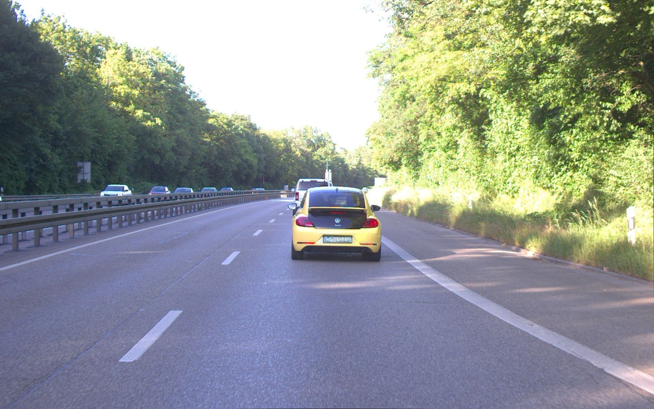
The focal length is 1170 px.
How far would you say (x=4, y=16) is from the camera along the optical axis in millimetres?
76835

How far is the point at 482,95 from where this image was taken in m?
57.4

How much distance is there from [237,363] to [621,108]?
1065 inches

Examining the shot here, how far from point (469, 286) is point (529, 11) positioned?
20.0ft

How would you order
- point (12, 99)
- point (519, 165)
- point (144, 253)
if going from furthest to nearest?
point (12, 99) > point (519, 165) > point (144, 253)

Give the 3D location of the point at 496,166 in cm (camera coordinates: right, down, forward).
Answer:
(790, -155, 5357)

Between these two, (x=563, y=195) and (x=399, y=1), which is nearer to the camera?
(x=399, y=1)

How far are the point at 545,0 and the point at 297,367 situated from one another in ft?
35.5

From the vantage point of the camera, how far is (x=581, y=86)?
34.6 metres

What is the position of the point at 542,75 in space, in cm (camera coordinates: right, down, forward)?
(683, -390, 3669)

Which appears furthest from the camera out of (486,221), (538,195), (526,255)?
(538,195)

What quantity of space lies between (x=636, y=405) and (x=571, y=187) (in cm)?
3102

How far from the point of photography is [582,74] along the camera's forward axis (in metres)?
33.9

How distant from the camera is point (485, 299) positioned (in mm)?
15716

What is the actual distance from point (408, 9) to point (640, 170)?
774 cm

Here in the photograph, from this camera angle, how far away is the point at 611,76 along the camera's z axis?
3057 cm

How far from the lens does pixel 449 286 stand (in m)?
17.5

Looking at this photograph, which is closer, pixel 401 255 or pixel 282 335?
pixel 282 335

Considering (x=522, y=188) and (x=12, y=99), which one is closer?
(x=522, y=188)

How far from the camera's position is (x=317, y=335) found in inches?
464

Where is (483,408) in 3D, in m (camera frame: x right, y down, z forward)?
(1.10, 1.43, 8.05)

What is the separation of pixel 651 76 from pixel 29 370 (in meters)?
25.3

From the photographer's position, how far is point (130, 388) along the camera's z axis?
875 cm
